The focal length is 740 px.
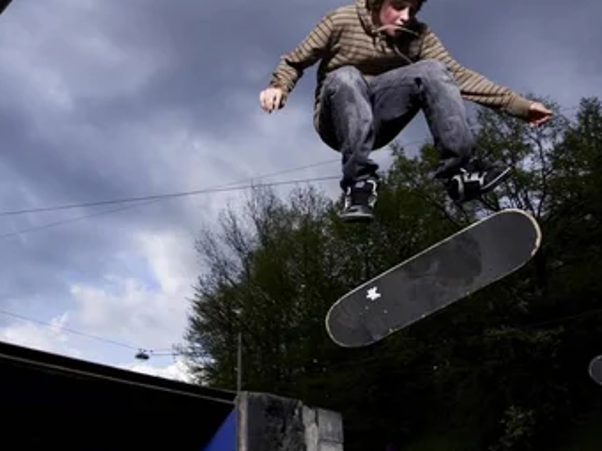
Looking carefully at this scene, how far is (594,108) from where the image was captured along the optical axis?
94.3 ft

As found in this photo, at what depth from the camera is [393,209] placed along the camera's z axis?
962 inches

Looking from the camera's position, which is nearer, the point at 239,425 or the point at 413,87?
the point at 239,425

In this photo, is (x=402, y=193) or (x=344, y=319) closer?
(x=344, y=319)

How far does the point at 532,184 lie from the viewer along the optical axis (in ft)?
89.0

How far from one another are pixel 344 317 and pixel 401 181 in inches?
931

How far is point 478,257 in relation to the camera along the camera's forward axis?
3.73 meters

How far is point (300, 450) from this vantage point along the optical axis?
128 inches

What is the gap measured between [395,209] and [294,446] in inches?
851

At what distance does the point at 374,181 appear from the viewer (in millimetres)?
3698

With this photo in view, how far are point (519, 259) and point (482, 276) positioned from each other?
22 centimetres

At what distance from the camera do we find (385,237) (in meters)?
28.2

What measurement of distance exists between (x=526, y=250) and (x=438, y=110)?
31.0 inches

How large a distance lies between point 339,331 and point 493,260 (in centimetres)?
84

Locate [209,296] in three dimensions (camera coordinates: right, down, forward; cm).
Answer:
(-453, 352, 3672)

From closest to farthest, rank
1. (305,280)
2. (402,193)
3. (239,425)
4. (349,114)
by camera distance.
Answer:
(239,425) → (349,114) → (402,193) → (305,280)

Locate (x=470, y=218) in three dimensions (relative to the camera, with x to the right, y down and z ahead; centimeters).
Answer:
(536, -22, 2412)

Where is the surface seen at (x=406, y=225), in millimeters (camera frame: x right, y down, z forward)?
(3827, 2, 27498)

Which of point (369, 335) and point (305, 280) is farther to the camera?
point (305, 280)

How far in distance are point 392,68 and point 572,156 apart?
25.4m

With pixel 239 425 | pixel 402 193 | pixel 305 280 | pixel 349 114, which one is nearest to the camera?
pixel 239 425

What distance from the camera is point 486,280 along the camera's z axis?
3639mm

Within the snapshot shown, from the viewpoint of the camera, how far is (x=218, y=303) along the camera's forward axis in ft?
119
